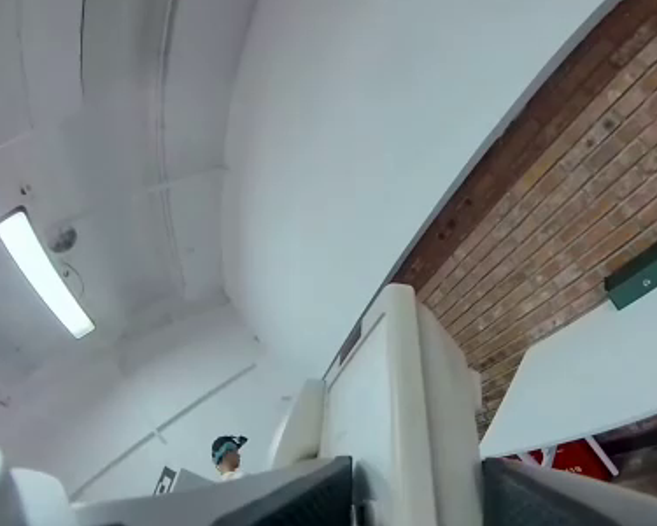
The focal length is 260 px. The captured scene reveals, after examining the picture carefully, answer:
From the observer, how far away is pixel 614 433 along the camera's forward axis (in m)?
0.543

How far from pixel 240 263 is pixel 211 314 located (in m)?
1.060

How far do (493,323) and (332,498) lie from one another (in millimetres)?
1175

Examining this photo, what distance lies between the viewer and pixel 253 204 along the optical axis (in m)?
2.034

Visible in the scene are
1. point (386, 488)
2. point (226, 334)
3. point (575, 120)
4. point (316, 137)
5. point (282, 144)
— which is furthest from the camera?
point (226, 334)

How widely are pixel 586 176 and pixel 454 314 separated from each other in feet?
2.653

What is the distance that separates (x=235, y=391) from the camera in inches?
105.68

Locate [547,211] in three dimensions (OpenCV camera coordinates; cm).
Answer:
(72.0, -22.4, 72.4)

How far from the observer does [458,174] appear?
83.8 cm

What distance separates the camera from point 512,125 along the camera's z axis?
0.758 metres

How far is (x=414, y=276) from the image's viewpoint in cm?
127.9

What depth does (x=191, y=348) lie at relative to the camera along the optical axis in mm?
2949

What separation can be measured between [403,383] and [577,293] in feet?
3.375

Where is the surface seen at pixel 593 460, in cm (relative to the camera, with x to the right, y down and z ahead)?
(106.6, 79.0, 52.8)

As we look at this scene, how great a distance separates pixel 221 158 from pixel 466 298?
2104 mm

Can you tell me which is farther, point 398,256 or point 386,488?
point 398,256

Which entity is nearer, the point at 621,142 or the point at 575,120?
the point at 621,142

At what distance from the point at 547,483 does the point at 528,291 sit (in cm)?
106.0

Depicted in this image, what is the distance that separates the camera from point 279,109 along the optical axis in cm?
149.7

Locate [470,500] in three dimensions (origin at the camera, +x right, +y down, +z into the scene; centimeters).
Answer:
(4.1, 7.6, 5.4)

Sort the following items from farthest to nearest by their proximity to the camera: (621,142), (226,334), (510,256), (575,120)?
(226,334) > (510,256) > (575,120) > (621,142)

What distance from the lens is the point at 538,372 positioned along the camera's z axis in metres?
0.634
